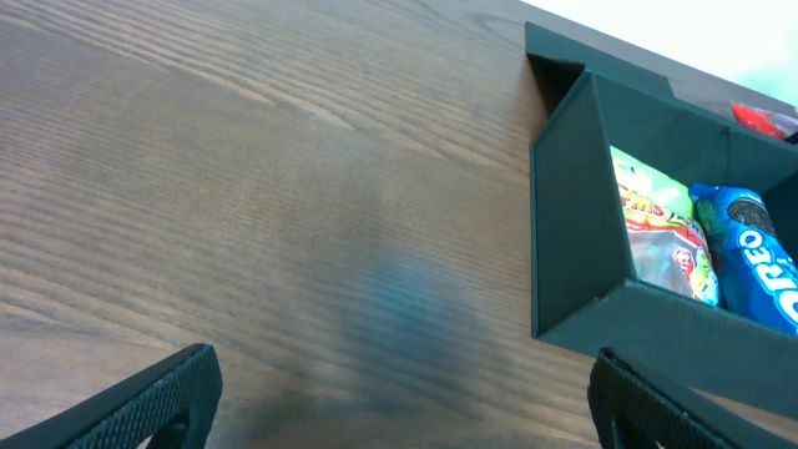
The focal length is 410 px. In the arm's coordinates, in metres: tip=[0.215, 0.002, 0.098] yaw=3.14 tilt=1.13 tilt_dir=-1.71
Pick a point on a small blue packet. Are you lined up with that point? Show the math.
Small blue packet: at (754, 267)
Going straight down, the gripper lands at: (330, 444)
Error right in the picture ≈ 0.272 m
Error up in the picture ≈ 0.114 m
Picture right, in the arm's axes = (cos(yaw), sin(yaw)) = (cos(3.14), sin(3.14)) = (-1.000, 0.002)
Picture up, in the arm's axes = (-sin(yaw), cos(yaw)) = (-0.002, -1.000)
Move = error right × picture right + error up × picture up = 0.272 × (-1.000, 0.002) + 0.114 × (-0.002, -1.000) = (-0.272, -0.113) m
Goal = tip + move = (0.215, 0.002) + (-0.272, -0.113) = (-0.057, -0.111) m
Distance to move = √((-0.272)² + (-0.113)²) = 0.295 m
Lined up (within 0.02 m)? 0.295 ≥ 0.02, so no
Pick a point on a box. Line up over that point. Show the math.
Box: at (600, 309)
Going straight down, the gripper lands at: (330, 444)
Error right in the picture ≈ 0.120 m
Error up in the picture ≈ 0.058 m
Picture right, in the arm's axes = (cos(yaw), sin(yaw)) = (cos(3.14), sin(3.14)) = (-1.000, 0.002)
Picture up, in the arm's axes = (-sin(yaw), cos(yaw)) = (-0.002, -1.000)
Move = error right × picture right + error up × picture up = 0.120 × (-1.000, 0.002) + 0.058 × (-0.002, -1.000) = (-0.120, -0.058) m
Goal = tip + move = (0.215, 0.002) + (-0.120, -0.058) = (0.095, -0.056) m
Distance to move = √((-0.120)² + (-0.058)²) = 0.133 m
Already lined up (within 0.02 m)? 0.133 ≥ 0.02, so no
